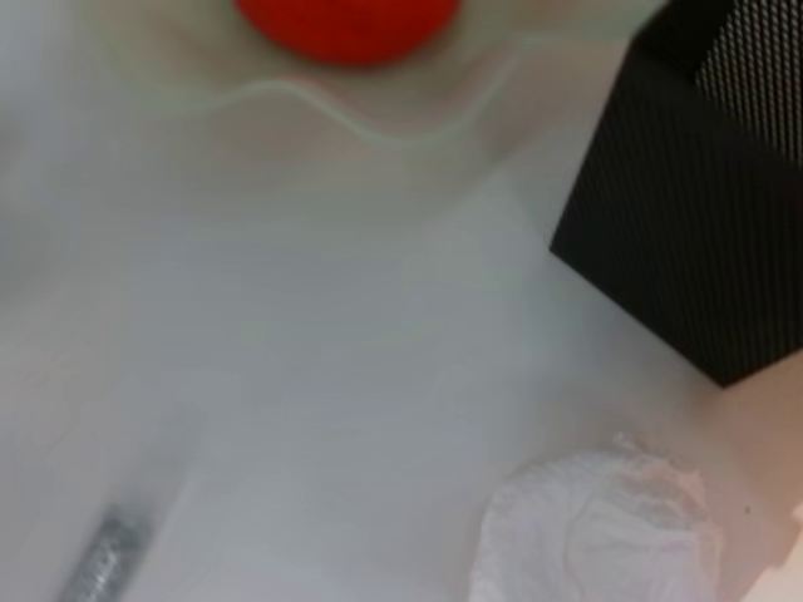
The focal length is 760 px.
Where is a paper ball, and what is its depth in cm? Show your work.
Location: (590, 534)
Opposite edges: (482, 519), (710, 519)
Span in pixels = 710 - 482 = 228 px
Physical span ≈ 6.8 cm
Depth = focal length * physical span / span in pixels = 760 * 6.8 / 228 = 22.7 cm
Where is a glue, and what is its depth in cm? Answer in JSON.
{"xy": [108, 565], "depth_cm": 23.0}
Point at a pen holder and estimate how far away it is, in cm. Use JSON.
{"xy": [701, 187], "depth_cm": 17.1}
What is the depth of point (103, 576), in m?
0.229
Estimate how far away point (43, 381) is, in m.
0.247
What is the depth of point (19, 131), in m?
0.272
